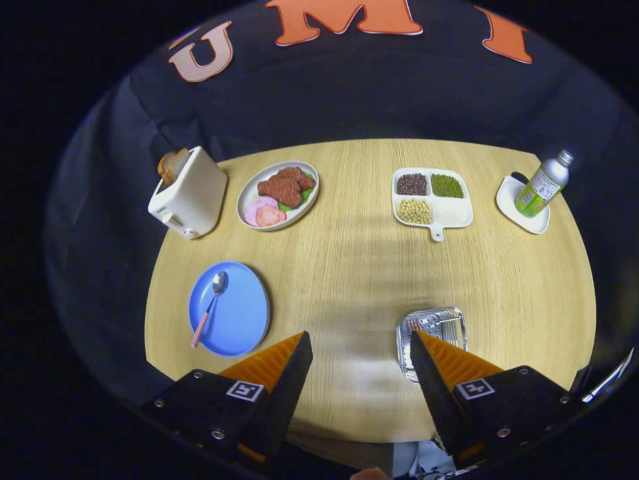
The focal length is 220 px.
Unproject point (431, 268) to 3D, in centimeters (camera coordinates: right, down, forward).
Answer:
(17.6, 5.1, 31.1)

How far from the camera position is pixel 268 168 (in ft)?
1.619

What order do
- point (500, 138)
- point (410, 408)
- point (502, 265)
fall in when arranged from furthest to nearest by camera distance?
point (500, 138)
point (502, 265)
point (410, 408)

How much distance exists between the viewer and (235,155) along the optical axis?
2.563ft

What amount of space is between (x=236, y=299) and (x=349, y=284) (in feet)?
0.695

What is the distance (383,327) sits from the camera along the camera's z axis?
11.34 inches

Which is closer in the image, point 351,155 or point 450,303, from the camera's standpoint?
point 450,303

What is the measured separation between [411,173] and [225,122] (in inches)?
26.39

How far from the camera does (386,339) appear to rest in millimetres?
277

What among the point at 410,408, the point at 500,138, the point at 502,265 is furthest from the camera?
the point at 500,138

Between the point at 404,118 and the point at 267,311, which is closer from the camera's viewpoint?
the point at 267,311

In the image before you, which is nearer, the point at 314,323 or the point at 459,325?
the point at 459,325

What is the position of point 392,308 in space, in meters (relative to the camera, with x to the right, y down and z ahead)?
(0.106, 0.118, 0.299)

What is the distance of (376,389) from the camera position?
0.238 meters

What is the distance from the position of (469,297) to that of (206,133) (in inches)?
39.65

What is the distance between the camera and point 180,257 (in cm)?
49.0

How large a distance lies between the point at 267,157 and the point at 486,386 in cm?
67.1

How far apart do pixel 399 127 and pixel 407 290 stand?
527mm

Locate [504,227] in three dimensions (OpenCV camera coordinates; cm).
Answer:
(34.5, -3.4, 30.2)

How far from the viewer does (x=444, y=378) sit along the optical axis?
70 millimetres

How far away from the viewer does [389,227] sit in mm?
368

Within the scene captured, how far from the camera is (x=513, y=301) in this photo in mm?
236

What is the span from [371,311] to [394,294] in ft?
0.150
